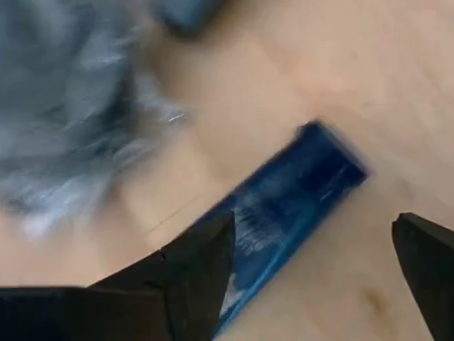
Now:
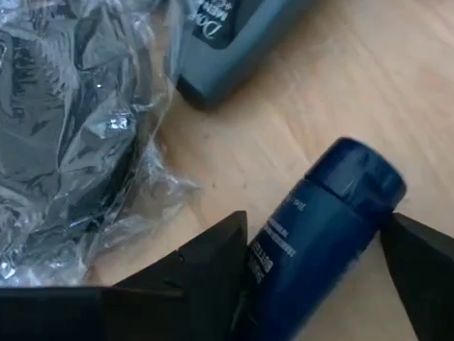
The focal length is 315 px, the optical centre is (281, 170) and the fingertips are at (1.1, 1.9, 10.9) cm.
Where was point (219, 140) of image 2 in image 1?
[205, 69]
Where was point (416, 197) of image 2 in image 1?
[381, 110]
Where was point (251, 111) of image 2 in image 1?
[231, 40]
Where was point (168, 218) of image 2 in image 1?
[167, 139]
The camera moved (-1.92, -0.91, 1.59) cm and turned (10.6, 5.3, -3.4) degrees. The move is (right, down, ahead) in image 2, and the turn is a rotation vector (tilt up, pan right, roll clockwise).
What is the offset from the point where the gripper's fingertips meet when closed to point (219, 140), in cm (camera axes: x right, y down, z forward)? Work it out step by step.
In image 1: (205, 69)
Lens distortion: small
Without the rotation = (205, 69) rotated by (-10.6, -5.3, 3.4) degrees = (182, 124)
Shift in x = 182 − 219 = -37 px
Pixels from centre = 182 − 281 = -99 px
Depth = (focal length × move right − pixels from centre × move ahead) / shift = (315 × (-1.92) − (-99) × 1.59) / (-37) = (-604.8 − (-157.41)) / (-37) = -447.39 / (-37) = 12.1 cm
Right of the camera = (x − centre x) × depth / focal length = (219 − 281) × 12.1 / 315 = -2.4 cm
Down from the camera = (y − centre y) × depth / focal length = (140 − 170) × 12.1 / 315 = -1.2 cm
Offset = (right, down, depth) − fingertips = (-2.4, -1.2, 12.1) − (1.1, 1.9, 10.9) = (-3.5, -3.1, 1.2) cm
Between the fingers? no
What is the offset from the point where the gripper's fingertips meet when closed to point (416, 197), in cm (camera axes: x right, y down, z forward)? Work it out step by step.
In image 1: (381, 110)
Lens distortion: small
Without the rotation = (381, 110) rotated by (-10.6, -5.3, 3.4) degrees = (350, 175)
Shift in x = 350 − 416 = -66 px
Pixels from centre = 350 − 281 = 69 px
Depth = (focal length × move right − pixels from centre × move ahead) / shift = (315 × (-1.92) − 69 × 1.59) / (-66) = (-604.8 − 109.71) / (-66) = -714.51 / (-66) = 10.8 cm
Right of the camera = (x − centre x) × depth / focal length = (416 − 281) × 10.8 / 315 = 4.6 cm
Down from the camera = (y − centre y) × depth / focal length = (197 − 170) × 10.8 / 315 = 0.9 cm
Offset = (right, down, depth) − fingertips = (4.6, 0.9, 10.8) − (1.1, 1.9, 10.9) = (3.5, -1.0, -0.1) cm
Between the fingers? maybe
